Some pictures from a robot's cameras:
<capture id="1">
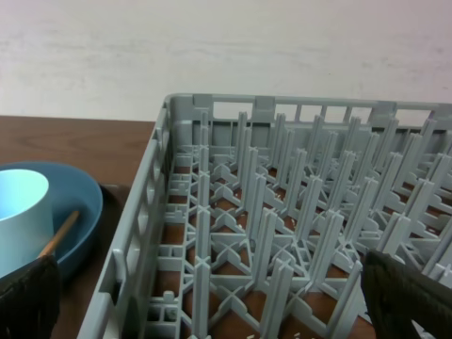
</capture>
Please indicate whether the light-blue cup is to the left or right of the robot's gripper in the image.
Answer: Left.
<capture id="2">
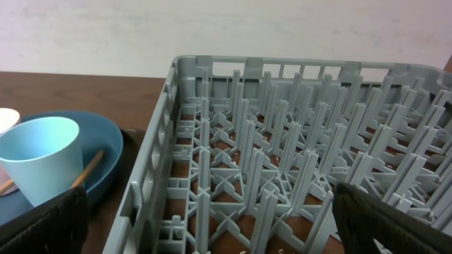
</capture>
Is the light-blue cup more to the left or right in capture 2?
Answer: Left.
